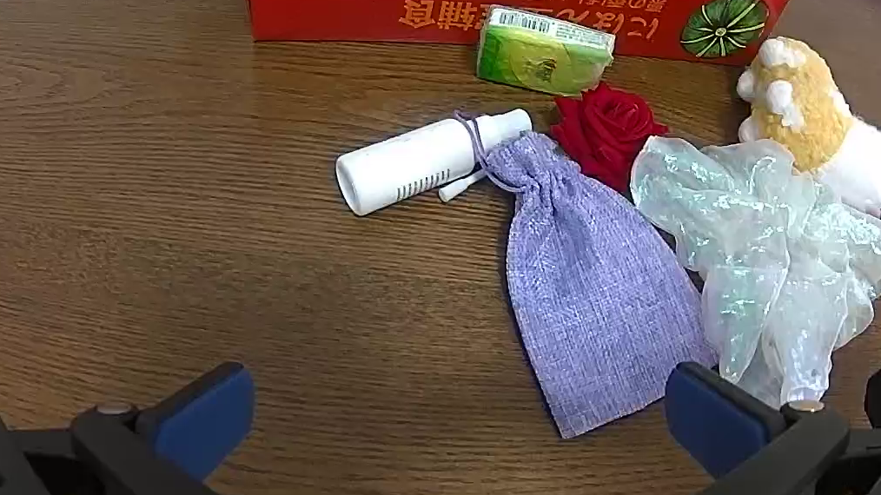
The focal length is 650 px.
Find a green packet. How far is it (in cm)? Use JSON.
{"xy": [526, 50], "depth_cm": 32.7}
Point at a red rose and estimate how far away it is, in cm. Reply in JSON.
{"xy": [604, 129], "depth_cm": 30.5}
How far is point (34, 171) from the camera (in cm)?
28.7
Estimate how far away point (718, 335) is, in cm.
26.0
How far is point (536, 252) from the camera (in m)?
0.285
